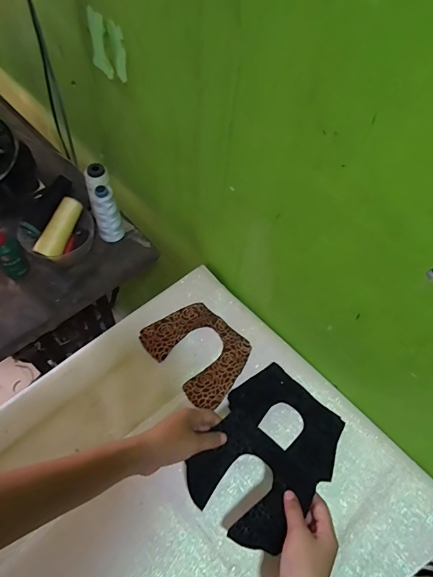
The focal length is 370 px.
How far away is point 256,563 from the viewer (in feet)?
1.470

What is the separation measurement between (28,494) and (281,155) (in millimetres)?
413

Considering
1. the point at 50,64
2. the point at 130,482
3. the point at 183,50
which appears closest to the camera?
the point at 183,50

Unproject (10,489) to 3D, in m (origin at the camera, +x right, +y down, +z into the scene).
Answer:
(-0.184, 0.179, 0.333)

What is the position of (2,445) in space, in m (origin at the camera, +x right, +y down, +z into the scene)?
(-0.282, 0.208, 0.494)

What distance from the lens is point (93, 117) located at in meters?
0.692

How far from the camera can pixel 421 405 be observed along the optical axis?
1.471ft

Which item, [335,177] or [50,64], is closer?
[335,177]

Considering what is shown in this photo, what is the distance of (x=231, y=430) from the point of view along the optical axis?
1.538ft

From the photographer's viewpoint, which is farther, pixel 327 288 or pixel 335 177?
pixel 327 288

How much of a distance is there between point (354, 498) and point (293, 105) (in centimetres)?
48.6

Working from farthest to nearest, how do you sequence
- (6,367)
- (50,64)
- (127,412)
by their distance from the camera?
1. (6,367)
2. (50,64)
3. (127,412)

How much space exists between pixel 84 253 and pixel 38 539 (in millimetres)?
434

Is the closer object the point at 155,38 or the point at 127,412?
the point at 155,38

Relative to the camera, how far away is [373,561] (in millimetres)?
459

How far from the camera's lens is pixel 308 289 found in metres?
0.494

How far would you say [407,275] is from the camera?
0.360 meters

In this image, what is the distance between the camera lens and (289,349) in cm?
60.8

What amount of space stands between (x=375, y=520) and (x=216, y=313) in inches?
14.07

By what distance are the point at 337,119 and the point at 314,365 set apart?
1.236 ft

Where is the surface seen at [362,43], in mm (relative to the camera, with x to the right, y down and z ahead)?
(109, -184, 280)

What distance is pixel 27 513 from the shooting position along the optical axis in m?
0.343

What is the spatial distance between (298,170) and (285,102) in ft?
0.222
